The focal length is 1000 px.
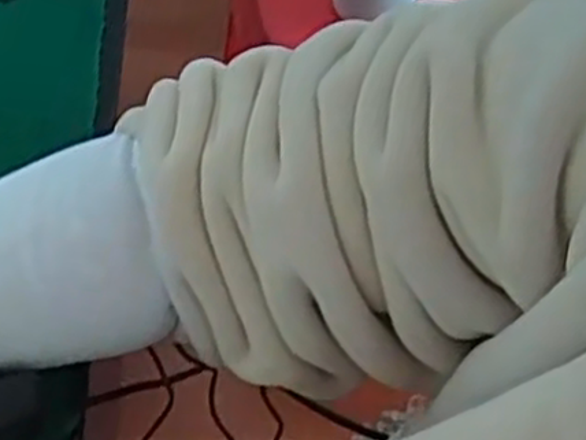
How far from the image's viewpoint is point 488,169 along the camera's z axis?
0.308 m

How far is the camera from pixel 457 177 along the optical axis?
312mm

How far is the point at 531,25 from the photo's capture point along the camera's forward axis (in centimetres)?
31.6

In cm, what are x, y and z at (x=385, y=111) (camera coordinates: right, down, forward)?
(3.0, -3.5, 33.1)

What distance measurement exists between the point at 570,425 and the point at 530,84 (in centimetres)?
10.1

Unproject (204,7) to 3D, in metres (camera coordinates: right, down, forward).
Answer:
(-0.134, -0.323, 1.516)

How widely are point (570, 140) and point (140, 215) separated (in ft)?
0.546

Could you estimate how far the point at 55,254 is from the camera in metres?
0.377

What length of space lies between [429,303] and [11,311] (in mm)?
156

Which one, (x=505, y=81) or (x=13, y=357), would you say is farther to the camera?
(x=13, y=357)

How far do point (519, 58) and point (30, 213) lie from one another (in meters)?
0.188

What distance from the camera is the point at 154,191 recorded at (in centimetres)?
37.5

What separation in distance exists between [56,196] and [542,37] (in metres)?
0.188

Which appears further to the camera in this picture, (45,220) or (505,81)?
(45,220)

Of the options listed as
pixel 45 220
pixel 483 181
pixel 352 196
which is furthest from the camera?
pixel 45 220

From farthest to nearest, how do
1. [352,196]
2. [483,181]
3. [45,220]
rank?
[45,220]
[352,196]
[483,181]

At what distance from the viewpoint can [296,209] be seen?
340 millimetres

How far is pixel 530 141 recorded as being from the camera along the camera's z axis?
0.985 feet

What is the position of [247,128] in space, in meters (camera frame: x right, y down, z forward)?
(-0.017, -0.034, 0.368)

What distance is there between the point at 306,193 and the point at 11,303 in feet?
0.403

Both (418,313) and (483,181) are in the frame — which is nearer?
(483,181)

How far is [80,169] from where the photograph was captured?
393mm

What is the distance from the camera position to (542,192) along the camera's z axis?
0.298m
